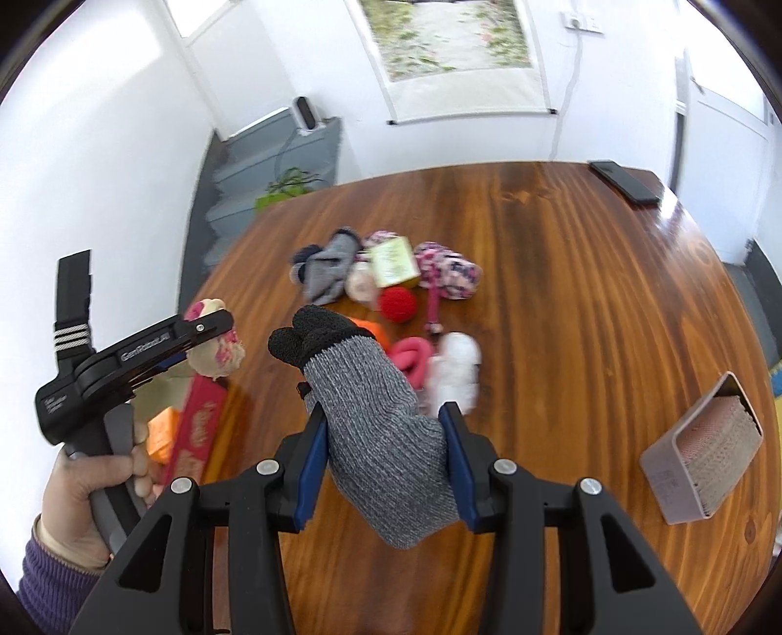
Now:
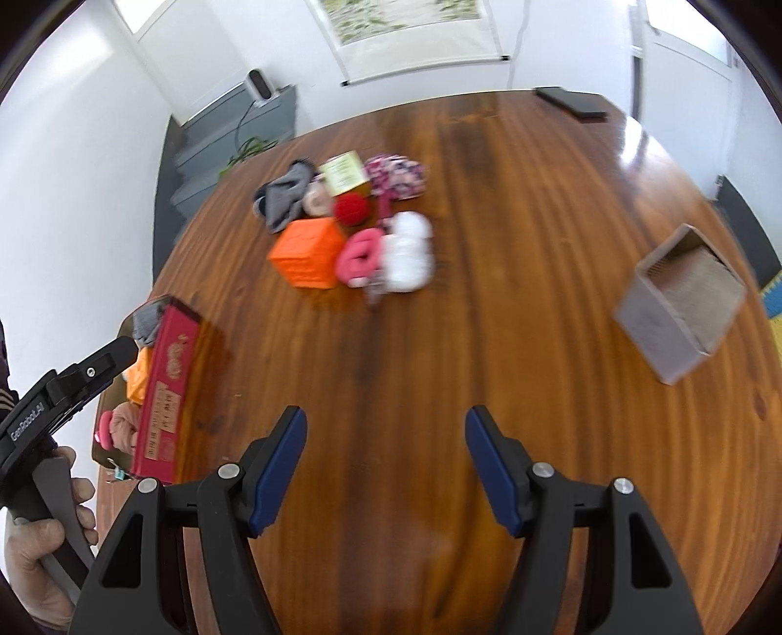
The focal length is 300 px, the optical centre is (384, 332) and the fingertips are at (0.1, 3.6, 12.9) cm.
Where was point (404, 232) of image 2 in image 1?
[452, 356]
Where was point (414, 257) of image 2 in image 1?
[460, 387]
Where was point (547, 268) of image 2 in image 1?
[588, 405]
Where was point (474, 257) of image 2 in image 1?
[519, 384]
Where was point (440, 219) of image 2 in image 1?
[488, 332]
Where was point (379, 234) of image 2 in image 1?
[426, 348]
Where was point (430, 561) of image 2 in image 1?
out of view
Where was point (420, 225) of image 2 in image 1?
[469, 349]
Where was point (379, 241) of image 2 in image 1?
[426, 359]
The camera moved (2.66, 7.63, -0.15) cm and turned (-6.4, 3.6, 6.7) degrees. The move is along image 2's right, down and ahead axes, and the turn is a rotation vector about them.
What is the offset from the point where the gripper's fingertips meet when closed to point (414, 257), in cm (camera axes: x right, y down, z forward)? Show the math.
In image 1: (460, 387)
Lens distortion: small
With the camera's turn undone = (460, 387) rotated by (6.4, -3.6, -6.7) degrees = (443, 345)
Shift in y = 345 - 257 = 88 px
Pixels from centre = 345 - 332 = 13 px
Depth = (focal length * move down - pixels from centre * move ahead) / shift = (300 * 7.63 - 13 * (-0.15)) / 88 = (2289 - (-1.95)) / 88 = 2290.95 / 88 = 26.0 cm
Right of the camera ≈ 2.7 cm
Down from the camera ≈ -6.7 cm
From the fingertips = (right, down, depth) - fingertips = (2.7, -6.7, 26.0) - (0.1, 3.6, 12.9) = (2.6, -10.3, 13.1) cm
Between the fingers? no
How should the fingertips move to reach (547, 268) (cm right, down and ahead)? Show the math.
In image 1: (588, 405)
Lens distortion: too large to triangulate
Estimated depth ≈ 23.5 cm
Right of the camera ≈ 14.6 cm
Down from the camera ≈ -5.8 cm
From the fingertips = (right, down, depth) - fingertips = (14.6, -5.8, 23.5) - (0.1, 3.6, 12.9) = (14.5, -9.4, 10.6) cm
Between the fingers? no
